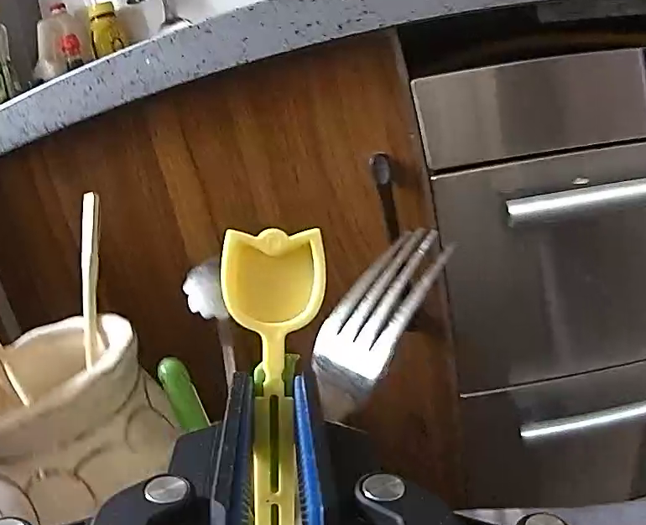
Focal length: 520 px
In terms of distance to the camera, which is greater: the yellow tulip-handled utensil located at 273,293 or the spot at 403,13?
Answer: the spot at 403,13
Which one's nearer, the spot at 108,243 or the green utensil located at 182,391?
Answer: the green utensil located at 182,391
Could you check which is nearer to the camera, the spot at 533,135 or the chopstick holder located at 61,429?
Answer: the chopstick holder located at 61,429
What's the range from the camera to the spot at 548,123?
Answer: 37.2 centimetres
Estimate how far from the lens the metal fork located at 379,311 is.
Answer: 15.0 centimetres
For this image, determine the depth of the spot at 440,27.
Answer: 39.2 centimetres
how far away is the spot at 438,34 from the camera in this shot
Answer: 39.1 centimetres
